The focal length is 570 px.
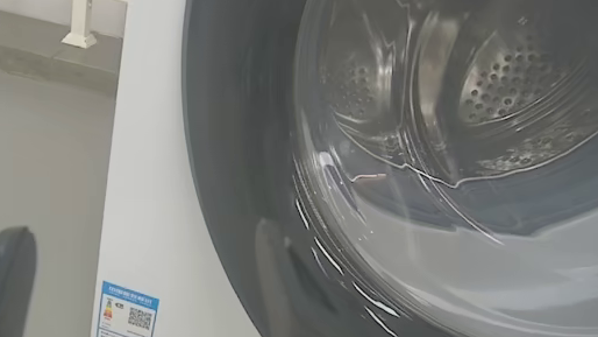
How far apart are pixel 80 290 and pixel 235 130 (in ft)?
1.338

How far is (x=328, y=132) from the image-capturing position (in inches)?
20.18

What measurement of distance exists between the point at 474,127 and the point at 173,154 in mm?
259

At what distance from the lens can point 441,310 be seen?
57.8 cm

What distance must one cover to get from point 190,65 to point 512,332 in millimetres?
373

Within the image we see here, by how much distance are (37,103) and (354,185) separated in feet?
2.716

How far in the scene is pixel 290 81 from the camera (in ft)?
1.569

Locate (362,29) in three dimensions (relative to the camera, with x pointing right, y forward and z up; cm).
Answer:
(5.0, 49.4, 11.3)

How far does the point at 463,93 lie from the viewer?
20.73 inches

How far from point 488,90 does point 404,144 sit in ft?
0.262

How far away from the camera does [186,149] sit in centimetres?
51.0

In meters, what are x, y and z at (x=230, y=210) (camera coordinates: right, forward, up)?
(-0.059, 0.501, -0.037)

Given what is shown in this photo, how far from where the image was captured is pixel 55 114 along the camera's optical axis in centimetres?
108.5

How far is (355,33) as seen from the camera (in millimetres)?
492

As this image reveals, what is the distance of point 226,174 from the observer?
19.13 inches

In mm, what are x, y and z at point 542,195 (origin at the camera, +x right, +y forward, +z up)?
(197, 541, -21)

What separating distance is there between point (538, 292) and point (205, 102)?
34.0cm

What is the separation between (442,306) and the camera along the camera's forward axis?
0.578 m
